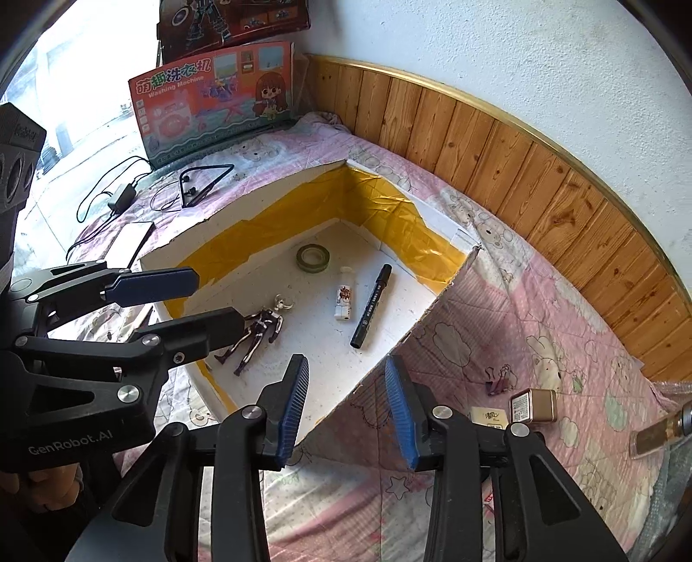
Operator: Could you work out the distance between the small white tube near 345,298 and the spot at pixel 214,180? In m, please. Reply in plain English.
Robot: The distance separating the small white tube near 345,298 and the spot at pixel 214,180 is roughly 0.375 m.
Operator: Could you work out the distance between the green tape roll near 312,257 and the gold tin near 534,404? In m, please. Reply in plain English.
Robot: The distance separating the green tape roll near 312,257 and the gold tin near 534,404 is roughly 0.358 m.
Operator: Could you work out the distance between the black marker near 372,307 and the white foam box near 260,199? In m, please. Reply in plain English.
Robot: The distance separating the black marker near 372,307 and the white foam box near 260,199 is roughly 0.191 m.
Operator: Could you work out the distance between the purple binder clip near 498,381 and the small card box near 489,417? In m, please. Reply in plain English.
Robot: The distance separating the purple binder clip near 498,381 and the small card box near 489,417 is roughly 0.058 m.
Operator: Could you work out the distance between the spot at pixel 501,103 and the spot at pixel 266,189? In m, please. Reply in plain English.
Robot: The distance separating the spot at pixel 501,103 and the spot at pixel 266,189 is roughly 0.479 m.
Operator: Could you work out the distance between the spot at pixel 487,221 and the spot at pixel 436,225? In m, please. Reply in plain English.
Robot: The distance separating the spot at pixel 487,221 and the spot at pixel 436,225 is roughly 0.283 m.
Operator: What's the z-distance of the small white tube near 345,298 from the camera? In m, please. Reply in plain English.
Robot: The scene depth at the small white tube near 345,298 is 0.338 m.
